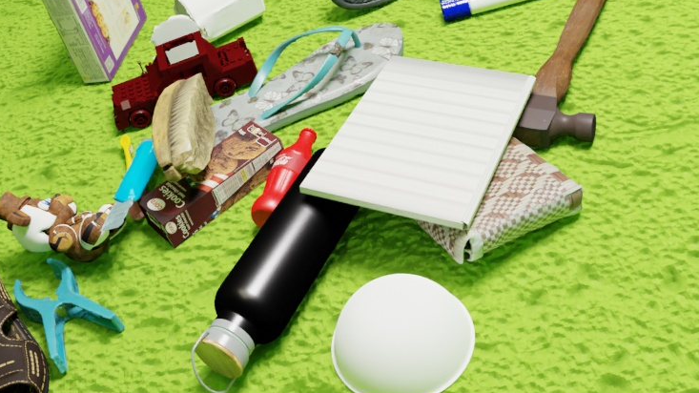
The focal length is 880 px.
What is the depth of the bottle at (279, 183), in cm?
82.5
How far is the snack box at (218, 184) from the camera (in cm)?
85.0
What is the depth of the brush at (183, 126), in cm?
86.8
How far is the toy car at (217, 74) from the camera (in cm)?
99.1
